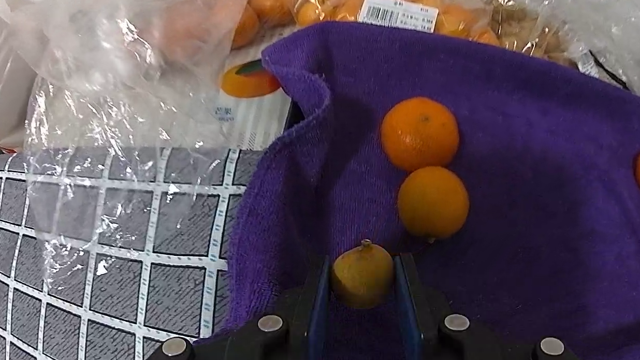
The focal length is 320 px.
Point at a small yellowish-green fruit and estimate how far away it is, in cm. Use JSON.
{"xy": [362, 275], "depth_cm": 10.5}
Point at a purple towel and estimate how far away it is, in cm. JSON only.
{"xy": [522, 143], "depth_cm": 19.3}
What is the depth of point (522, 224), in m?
0.16
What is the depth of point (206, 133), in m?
0.17
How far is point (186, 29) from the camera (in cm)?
16.4
